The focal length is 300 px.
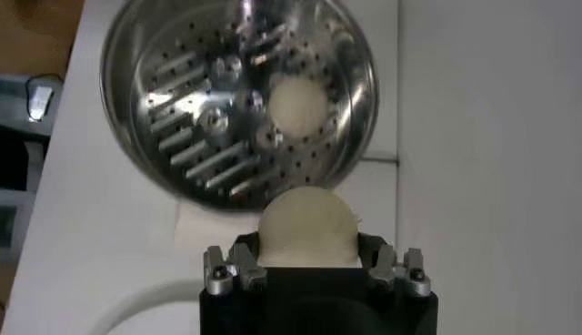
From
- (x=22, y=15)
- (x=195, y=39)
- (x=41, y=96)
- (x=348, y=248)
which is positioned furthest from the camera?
(x=22, y=15)

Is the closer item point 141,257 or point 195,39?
point 195,39

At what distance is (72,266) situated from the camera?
0.444 meters

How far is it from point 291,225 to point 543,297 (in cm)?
26.2

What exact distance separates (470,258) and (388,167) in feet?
0.784

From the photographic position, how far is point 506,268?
1.073ft

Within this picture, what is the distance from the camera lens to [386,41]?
0.639 meters

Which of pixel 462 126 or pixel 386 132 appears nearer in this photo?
pixel 462 126

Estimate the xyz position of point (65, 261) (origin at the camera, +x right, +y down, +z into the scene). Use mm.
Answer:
(-340, 134, 443)

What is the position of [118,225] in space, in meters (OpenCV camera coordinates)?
(-0.274, 0.084, 0.467)

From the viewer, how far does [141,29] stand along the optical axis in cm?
34.4

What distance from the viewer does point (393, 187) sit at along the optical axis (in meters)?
0.575

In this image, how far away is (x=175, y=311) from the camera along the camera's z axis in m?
0.444

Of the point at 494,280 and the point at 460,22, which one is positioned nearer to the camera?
the point at 494,280

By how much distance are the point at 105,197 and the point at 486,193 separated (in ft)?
1.786

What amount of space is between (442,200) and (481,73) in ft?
0.607

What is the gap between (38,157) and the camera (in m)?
0.917

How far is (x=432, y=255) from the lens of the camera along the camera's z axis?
445 millimetres

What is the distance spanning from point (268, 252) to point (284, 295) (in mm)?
70

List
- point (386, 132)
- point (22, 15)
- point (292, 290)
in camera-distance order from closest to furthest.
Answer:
1. point (292, 290)
2. point (386, 132)
3. point (22, 15)

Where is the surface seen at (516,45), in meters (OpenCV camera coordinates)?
(0.269, -0.152, 0.362)

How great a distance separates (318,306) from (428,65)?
526 mm

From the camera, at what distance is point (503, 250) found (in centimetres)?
33.5
